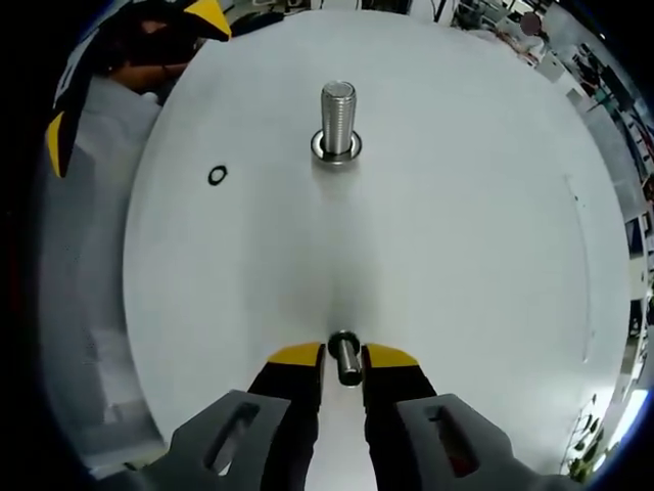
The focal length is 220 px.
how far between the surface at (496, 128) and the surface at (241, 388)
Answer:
Approx. 357 mm
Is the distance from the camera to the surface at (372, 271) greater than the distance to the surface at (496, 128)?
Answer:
No
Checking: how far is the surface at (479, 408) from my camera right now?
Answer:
Approx. 119 mm
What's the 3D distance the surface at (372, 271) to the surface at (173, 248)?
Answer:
Approx. 158 mm
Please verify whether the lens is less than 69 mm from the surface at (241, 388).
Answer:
No
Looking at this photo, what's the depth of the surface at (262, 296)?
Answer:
Approx. 137 mm
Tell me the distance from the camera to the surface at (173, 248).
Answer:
Approx. 142 mm
